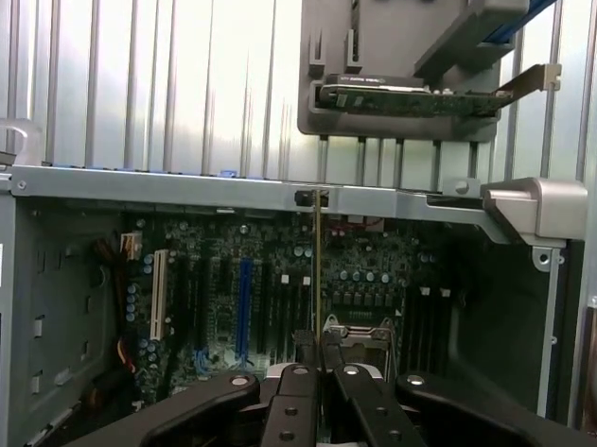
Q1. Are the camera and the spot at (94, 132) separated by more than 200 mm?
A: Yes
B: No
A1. A

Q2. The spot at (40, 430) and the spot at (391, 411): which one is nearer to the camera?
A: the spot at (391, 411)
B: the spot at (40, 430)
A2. A

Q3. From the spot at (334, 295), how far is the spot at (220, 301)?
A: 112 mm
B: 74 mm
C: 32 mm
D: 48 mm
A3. A

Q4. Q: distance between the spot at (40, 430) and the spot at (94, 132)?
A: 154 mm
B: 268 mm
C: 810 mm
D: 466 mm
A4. B

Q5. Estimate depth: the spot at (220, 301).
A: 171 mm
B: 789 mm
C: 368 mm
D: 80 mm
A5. C

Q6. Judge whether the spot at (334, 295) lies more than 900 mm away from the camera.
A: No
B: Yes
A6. A

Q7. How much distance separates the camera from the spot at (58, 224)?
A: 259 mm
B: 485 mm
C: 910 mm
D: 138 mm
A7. A

